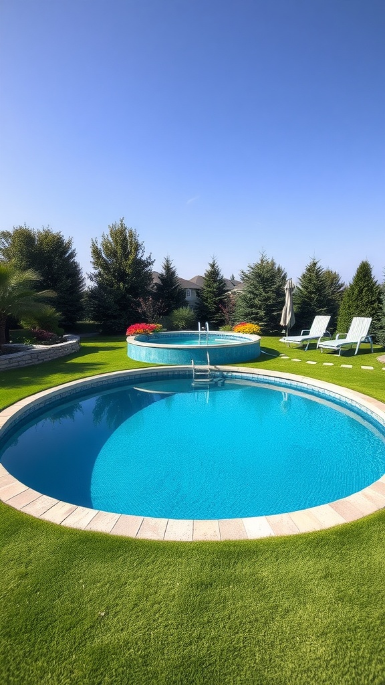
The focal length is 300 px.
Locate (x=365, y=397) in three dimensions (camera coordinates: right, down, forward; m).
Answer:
(3.86, 1.23, 6.64)

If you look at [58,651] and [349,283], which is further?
[349,283]

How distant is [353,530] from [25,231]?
74.5 feet

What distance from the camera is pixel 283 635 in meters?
1.90

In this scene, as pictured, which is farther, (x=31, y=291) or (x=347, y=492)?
(x=31, y=291)

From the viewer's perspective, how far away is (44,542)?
2746 millimetres

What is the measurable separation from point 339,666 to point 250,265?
61.2ft

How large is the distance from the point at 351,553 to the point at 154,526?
5.87 ft

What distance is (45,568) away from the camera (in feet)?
8.06

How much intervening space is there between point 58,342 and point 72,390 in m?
5.79

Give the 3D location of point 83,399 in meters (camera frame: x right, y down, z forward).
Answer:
(-2.92, 1.51, 7.99)

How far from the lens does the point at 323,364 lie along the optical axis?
33.2 feet

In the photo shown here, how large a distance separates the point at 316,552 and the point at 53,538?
2.38 meters

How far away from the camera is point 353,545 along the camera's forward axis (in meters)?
2.66

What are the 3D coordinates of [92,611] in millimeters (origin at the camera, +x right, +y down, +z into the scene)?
(-694, 1868, 2074)

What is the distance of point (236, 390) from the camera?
8570mm

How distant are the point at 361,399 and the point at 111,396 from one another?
624cm

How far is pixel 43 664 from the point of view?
5.83 feet

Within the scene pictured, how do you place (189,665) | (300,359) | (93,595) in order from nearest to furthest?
(189,665) < (93,595) < (300,359)

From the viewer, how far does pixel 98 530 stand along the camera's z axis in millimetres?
2896

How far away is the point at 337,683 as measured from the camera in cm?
167

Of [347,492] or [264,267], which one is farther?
[264,267]

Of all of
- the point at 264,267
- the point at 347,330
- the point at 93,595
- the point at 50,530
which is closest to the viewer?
the point at 93,595
